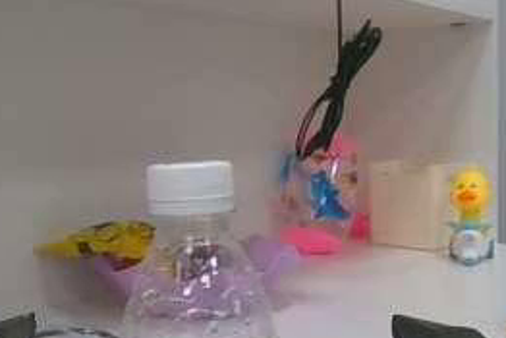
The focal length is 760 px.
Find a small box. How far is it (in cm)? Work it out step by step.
Position in the image: (408, 190)
Opposite edges: (410, 245), (414, 162)
Span in pixels = sqrt((414 - 410)^2 + (245 - 162)^2) = 83 px
Real span ≈ 11.8 cm
Depth = focal length * real span / span in pixels = 760 * 11.8 / 83 = 108.0 cm
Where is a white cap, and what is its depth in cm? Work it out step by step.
Position in the image: (180, 188)
Opposite edges: (146, 191), (231, 186)
Span in pixels = sqrt((231 - 146)^2 + (191 - 186)^2) = 85 px
Real span ≈ 3.1 cm
Depth = focal length * real span / span in pixels = 760 * 3.1 / 85 = 27.7 cm
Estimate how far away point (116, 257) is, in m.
0.723
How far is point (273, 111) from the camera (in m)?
1.081
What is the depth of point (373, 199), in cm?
111.0
